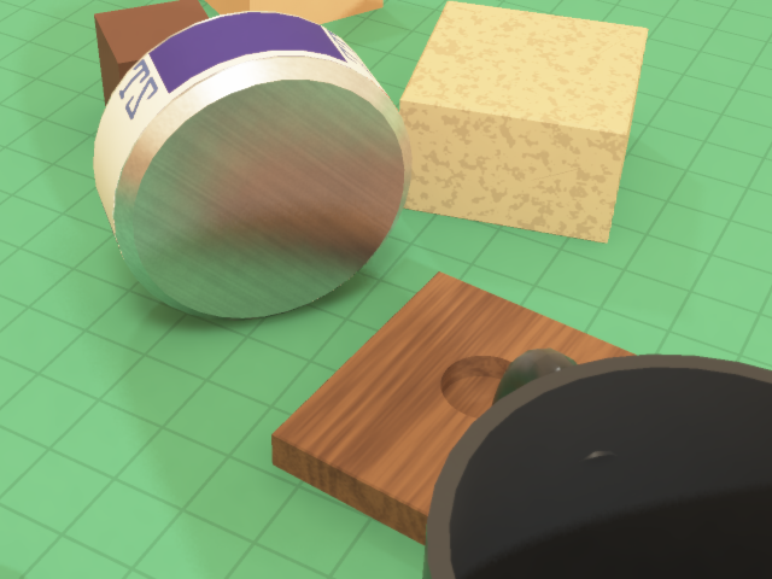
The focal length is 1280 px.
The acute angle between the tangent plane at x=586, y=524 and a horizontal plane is 90 deg.
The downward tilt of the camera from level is 39 deg.
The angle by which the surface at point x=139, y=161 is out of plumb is 21 deg.
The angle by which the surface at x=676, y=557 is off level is 90 deg.
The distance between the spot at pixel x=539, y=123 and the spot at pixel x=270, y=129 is 95 millimeters.
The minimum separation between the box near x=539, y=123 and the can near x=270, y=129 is 16 millimeters.
